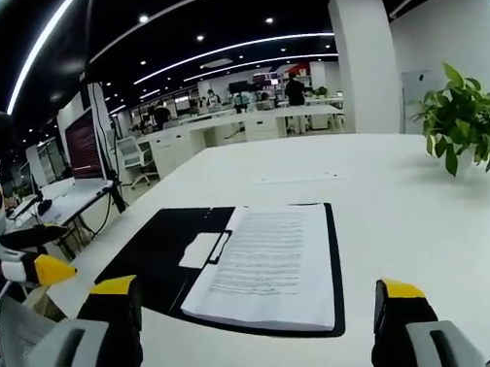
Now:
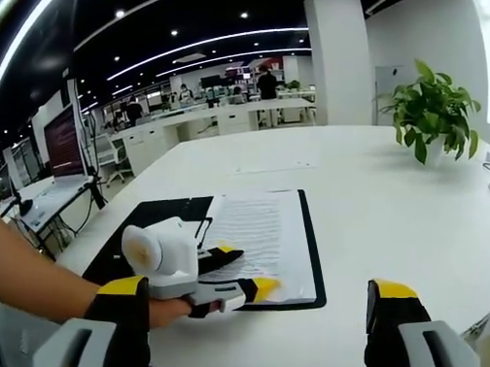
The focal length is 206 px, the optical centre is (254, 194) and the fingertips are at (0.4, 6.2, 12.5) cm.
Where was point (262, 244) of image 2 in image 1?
[283, 261]
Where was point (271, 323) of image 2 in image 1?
[285, 349]
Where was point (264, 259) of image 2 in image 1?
[283, 278]
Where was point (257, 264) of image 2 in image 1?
[274, 283]
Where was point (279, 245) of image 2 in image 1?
[300, 263]
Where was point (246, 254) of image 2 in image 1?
[264, 272]
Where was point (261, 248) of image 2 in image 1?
[280, 265]
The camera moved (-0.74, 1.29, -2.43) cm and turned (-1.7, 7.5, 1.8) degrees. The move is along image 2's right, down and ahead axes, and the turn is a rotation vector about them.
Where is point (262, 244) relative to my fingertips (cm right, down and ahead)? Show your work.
Same point in image 1: (283, 261)
Lens distortion: too large to triangulate
Depth: about 34.9 cm
Right of the camera: about 1.5 cm
Down from the camera: about 8.6 cm
From the fingertips = (right, down, depth) - fingertips = (1.5, 8.6, 34.9) - (0.4, 6.2, 12.5) = (1.1, 2.4, 22.4) cm
Between the fingers? no
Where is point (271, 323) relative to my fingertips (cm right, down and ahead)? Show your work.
Same point in image 1: (285, 349)
Lens distortion: too large to triangulate
Depth: about 22.9 cm
Right of the camera: about 2.3 cm
Down from the camera: about 16.9 cm
From the fingertips = (right, down, depth) - fingertips = (2.3, 16.9, 22.9) - (0.4, 6.2, 12.5) = (1.9, 10.7, 10.4) cm
Between the fingers? no
